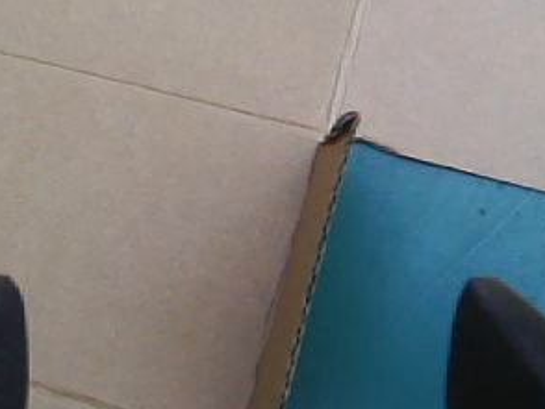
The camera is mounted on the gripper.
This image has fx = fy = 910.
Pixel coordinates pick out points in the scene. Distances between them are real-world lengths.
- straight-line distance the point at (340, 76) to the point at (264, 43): 28 millimeters
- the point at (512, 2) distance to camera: 288 millimeters
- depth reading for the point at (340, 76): 293 millimeters
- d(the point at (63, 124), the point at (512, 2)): 151 millimeters
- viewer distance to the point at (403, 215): 285 millimeters
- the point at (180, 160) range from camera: 297 millimeters
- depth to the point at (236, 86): 298 millimeters
